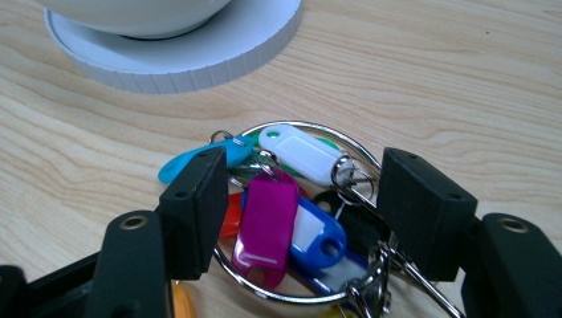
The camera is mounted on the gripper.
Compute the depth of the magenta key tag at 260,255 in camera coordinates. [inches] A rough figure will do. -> It's 4 inches away.
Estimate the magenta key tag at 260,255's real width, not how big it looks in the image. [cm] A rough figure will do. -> Looks like 2 centimeters.
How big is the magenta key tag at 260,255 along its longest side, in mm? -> Roughly 45 millimeters.
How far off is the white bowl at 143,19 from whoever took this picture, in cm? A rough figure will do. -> Around 13 centimeters.
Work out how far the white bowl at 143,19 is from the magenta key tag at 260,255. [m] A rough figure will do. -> It comes to 0.12 meters.
